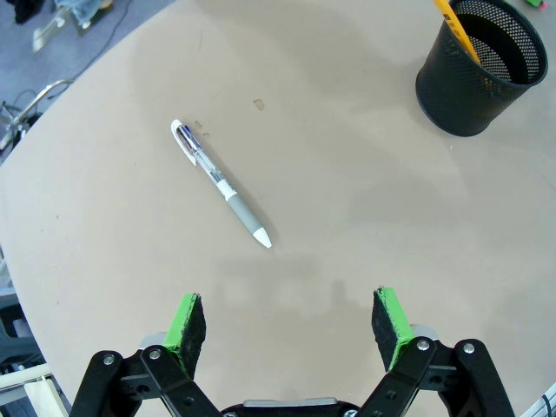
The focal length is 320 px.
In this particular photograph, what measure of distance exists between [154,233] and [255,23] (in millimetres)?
226

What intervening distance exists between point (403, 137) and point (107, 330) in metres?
0.32

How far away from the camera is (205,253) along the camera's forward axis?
0.26 m

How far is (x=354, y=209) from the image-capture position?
0.797 ft

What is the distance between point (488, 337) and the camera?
21.3cm

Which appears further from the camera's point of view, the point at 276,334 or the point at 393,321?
the point at 276,334

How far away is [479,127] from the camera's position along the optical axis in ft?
0.71

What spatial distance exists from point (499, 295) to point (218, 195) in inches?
10.12

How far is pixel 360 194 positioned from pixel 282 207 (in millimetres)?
63

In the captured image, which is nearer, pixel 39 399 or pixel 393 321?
pixel 393 321

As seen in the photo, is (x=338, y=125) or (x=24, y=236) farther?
(x=24, y=236)

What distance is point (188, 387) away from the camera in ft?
0.26

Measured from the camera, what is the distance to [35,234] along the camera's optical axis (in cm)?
28.8

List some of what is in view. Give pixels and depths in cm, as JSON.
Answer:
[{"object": "white pen", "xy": [221, 184], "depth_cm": 25.1}]

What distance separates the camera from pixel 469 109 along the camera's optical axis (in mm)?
193

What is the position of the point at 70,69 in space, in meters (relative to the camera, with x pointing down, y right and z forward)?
(-0.831, -1.201, 1.415)

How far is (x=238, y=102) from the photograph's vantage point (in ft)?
0.88

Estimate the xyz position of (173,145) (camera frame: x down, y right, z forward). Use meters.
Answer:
(-0.062, -0.095, 0.272)
